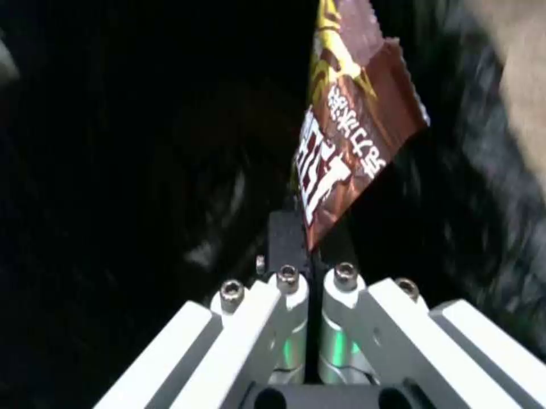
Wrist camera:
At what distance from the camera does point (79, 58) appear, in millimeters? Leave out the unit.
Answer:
159
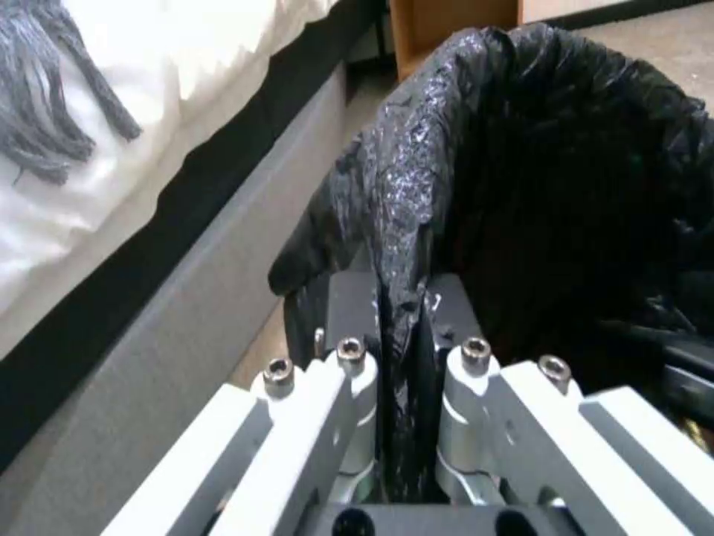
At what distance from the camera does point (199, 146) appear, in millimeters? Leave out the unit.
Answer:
512
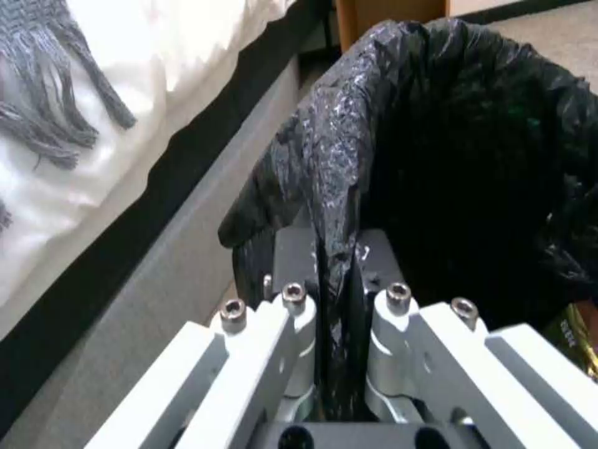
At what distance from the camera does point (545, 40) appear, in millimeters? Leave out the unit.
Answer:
1080
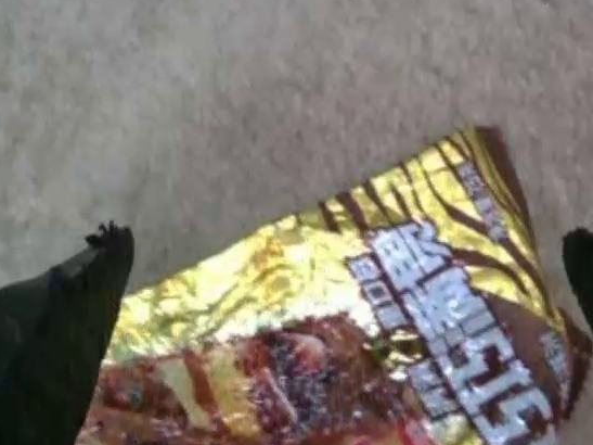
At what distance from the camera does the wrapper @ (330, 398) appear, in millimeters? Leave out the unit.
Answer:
130
